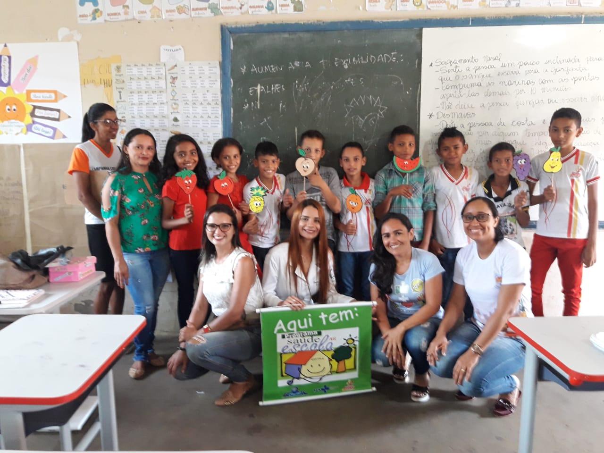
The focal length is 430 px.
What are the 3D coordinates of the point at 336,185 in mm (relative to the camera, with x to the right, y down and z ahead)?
(233, -278, 2904)

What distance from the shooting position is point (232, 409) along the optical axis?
2318 millimetres

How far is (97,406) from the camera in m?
2.35

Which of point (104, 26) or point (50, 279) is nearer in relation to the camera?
point (50, 279)

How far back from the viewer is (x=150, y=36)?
3062 mm

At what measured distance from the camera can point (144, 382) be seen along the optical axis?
2617 millimetres

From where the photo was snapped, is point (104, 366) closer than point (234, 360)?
Yes

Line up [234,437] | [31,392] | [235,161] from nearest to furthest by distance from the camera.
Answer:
1. [31,392]
2. [234,437]
3. [235,161]

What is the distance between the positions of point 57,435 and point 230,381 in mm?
899

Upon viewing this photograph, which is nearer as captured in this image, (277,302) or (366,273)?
(277,302)

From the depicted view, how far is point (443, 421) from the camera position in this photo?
2201 millimetres

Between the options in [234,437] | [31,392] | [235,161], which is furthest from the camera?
[235,161]

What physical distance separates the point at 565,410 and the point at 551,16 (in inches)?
98.4

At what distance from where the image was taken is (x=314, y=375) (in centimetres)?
234

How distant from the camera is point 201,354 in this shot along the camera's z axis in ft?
7.36

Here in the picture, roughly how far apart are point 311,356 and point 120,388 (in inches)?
46.2

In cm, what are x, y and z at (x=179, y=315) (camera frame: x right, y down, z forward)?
(-84, 61, 295)

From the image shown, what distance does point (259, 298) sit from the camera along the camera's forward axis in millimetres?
2402

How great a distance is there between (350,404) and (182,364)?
0.94m

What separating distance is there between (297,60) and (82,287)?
1988mm

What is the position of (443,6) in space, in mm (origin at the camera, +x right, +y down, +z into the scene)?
(961, -1491, 2926)

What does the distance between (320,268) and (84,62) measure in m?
2.31

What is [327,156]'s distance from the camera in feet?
10.1
